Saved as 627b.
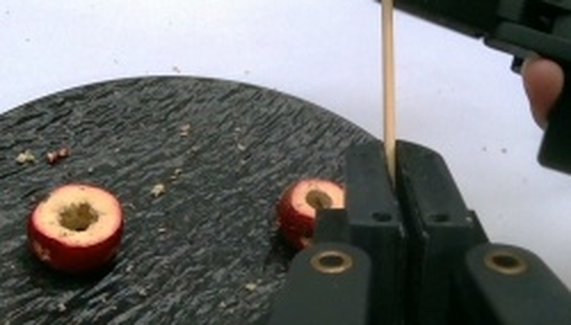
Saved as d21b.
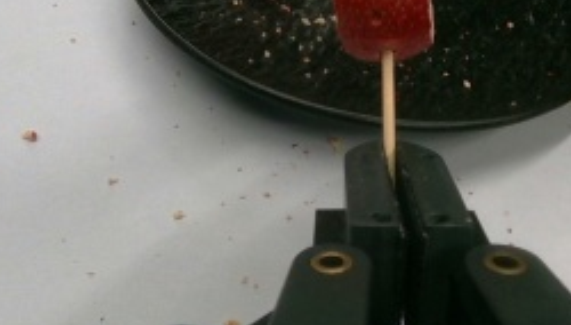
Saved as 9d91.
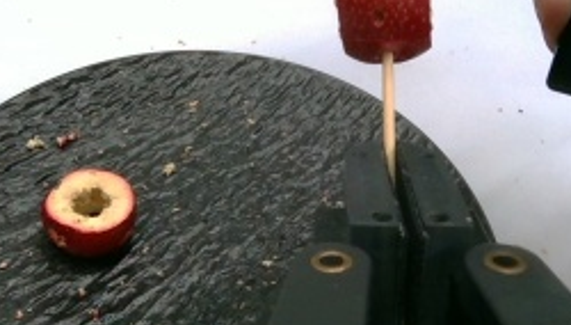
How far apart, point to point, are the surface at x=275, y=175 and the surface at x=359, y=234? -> 141 mm
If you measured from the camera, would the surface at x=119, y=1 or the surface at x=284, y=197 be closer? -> the surface at x=284, y=197
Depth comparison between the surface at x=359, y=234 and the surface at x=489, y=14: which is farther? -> the surface at x=489, y=14
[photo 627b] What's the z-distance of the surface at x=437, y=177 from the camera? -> 88 mm
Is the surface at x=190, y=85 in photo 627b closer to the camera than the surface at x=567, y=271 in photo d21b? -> no
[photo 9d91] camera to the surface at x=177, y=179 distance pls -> 207 mm
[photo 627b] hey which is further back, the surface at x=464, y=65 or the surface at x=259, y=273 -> the surface at x=464, y=65
